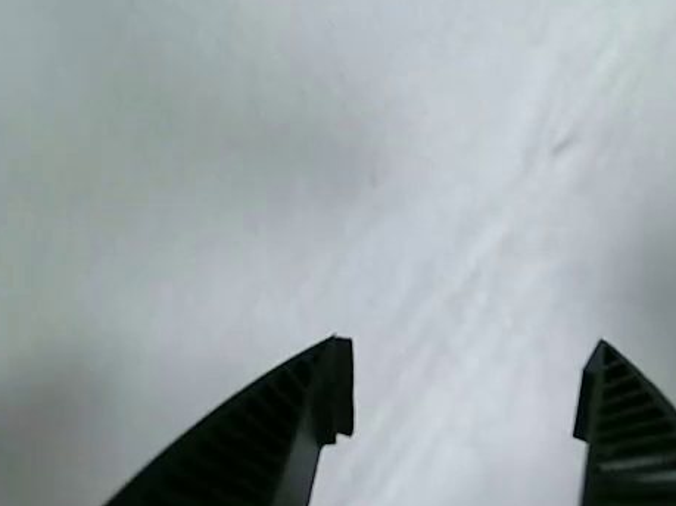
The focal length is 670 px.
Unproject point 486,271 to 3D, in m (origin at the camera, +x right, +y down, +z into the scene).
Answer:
(0.044, 0.005, 0.194)

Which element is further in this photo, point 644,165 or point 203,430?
point 644,165

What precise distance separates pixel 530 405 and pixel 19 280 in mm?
152

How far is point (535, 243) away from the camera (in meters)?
0.19

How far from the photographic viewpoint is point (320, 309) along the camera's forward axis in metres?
0.20

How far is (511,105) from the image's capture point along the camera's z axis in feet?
0.65

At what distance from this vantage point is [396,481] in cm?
19.1

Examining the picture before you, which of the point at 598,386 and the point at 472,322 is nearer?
the point at 598,386

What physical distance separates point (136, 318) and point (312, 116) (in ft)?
0.26

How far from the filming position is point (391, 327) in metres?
0.19

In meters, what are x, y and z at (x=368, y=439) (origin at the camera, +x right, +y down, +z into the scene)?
(0.009, 0.054, 0.192)

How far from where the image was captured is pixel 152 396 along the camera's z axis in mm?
195

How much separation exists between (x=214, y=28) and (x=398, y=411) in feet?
0.41

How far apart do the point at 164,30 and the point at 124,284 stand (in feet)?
0.25

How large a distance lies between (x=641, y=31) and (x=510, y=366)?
0.11m

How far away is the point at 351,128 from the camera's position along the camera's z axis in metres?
0.20

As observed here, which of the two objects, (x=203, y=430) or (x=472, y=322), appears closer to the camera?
(x=203, y=430)

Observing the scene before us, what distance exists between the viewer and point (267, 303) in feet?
0.64

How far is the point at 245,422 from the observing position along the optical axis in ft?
0.34

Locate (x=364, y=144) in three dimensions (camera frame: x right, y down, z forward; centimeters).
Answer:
(0.8, -3.2, 19.8)

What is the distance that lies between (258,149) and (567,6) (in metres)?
0.10
